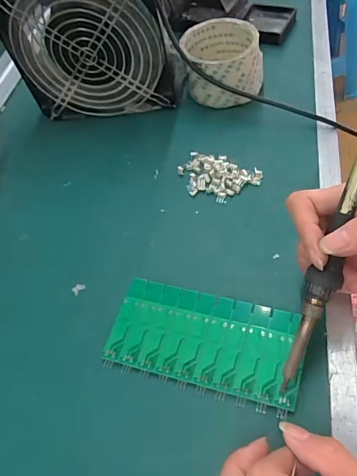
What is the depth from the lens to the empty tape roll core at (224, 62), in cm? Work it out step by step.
Opposite edges: (221, 18), (221, 109)
True size across the line of sight ≈ 9.9 cm
Size in the image = 109 − 18 = 91 px
Focal length ≈ 400 px
Depth = focal length × true size ÷ size in the image = 400 × 9.9 ÷ 91 = 43.5 cm
